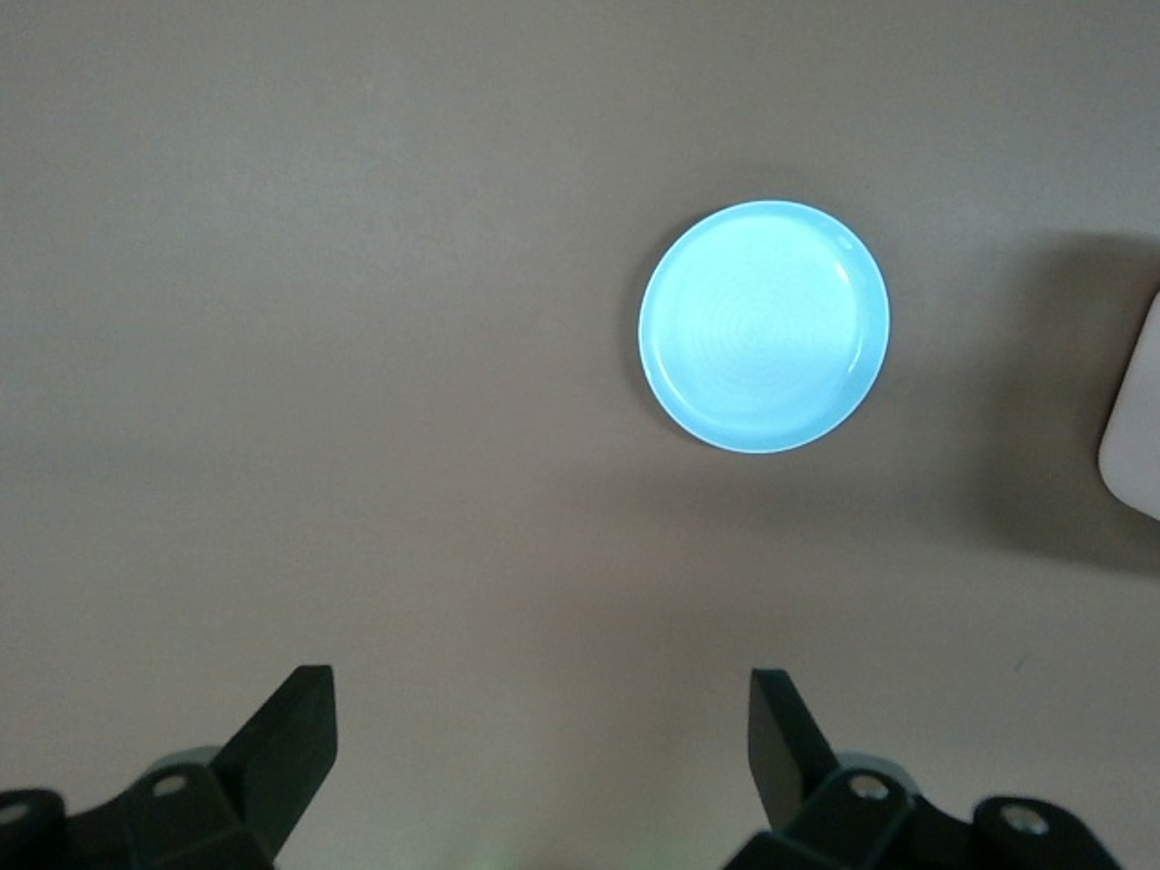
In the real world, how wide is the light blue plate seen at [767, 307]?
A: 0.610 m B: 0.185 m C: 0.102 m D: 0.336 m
B: 0.185 m

